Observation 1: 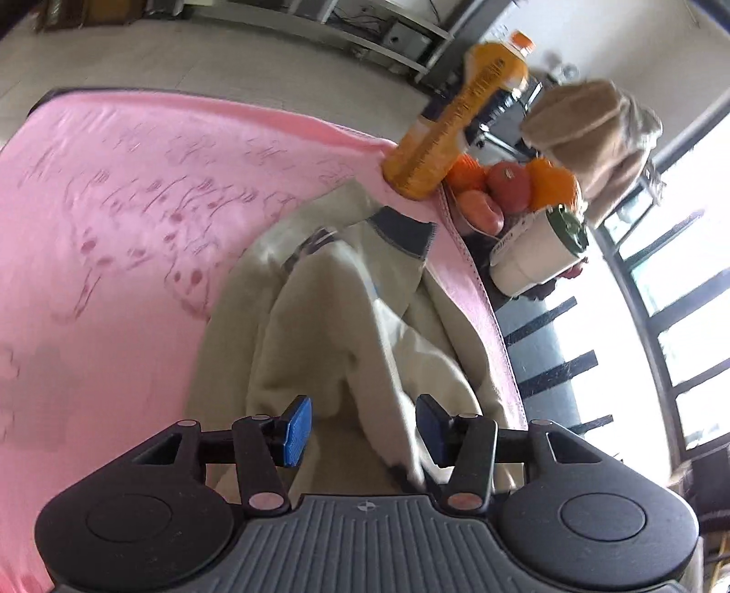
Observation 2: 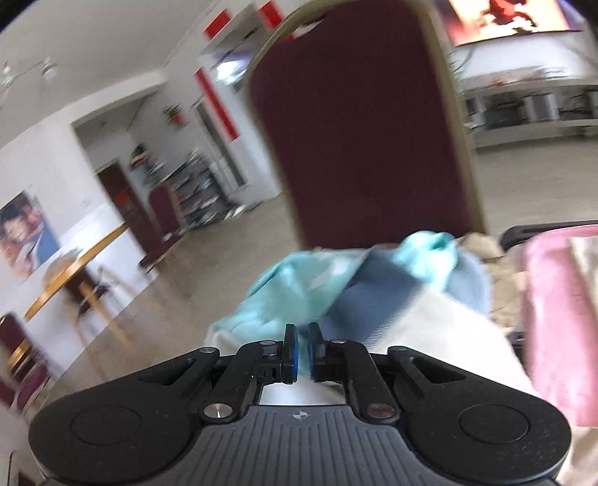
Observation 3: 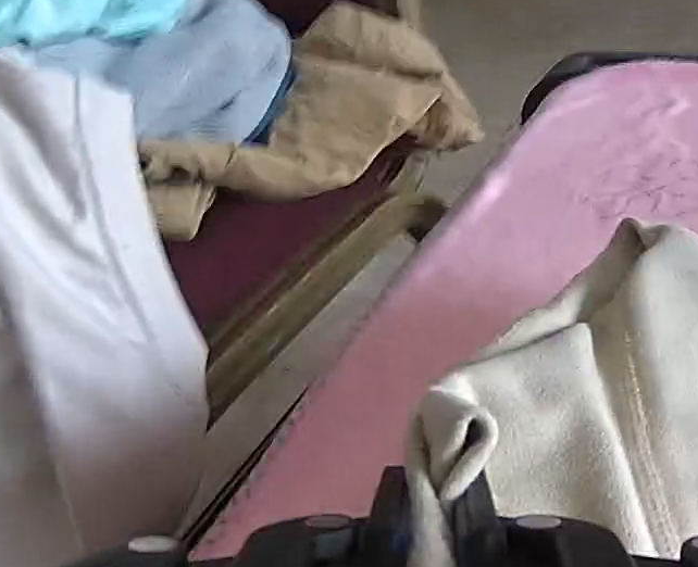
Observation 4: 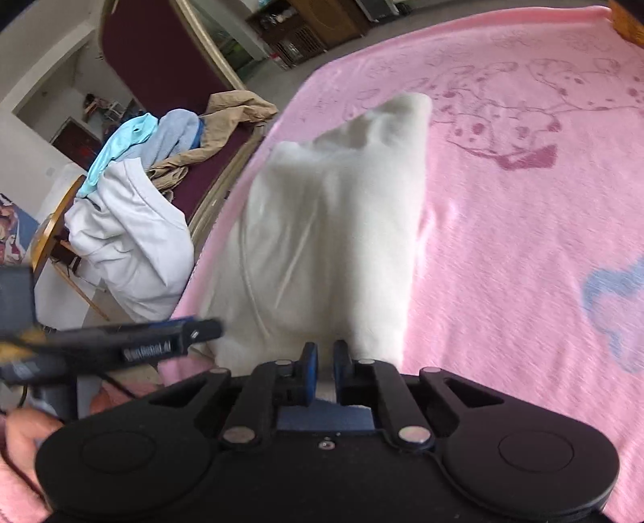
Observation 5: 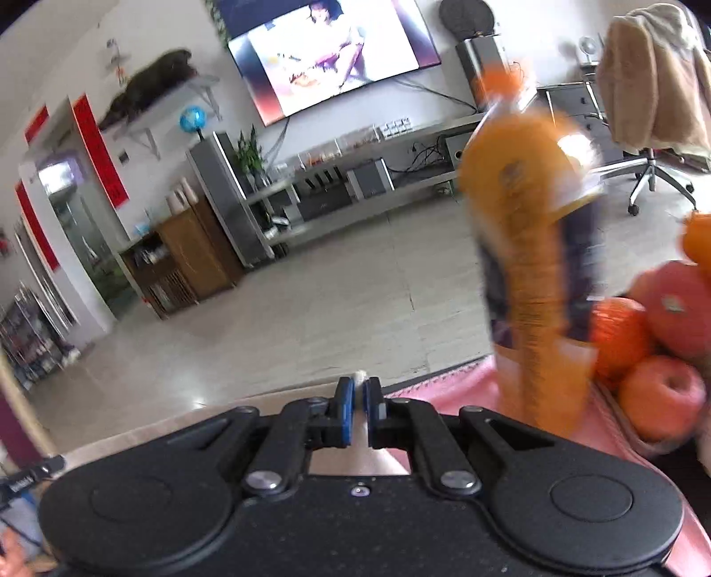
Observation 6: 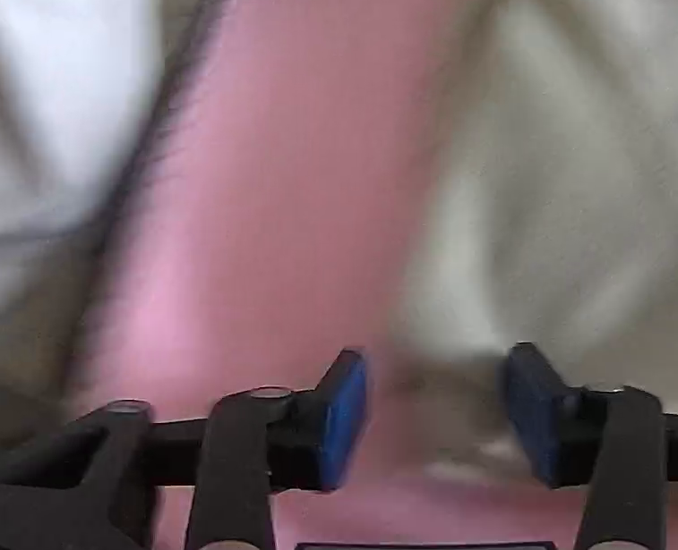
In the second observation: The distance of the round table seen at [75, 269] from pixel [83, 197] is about 180 cm.
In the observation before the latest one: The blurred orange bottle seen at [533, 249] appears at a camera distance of 16 cm.
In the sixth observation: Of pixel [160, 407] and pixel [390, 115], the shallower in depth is pixel [160, 407].
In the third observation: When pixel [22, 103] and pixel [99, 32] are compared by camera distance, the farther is pixel [99, 32].
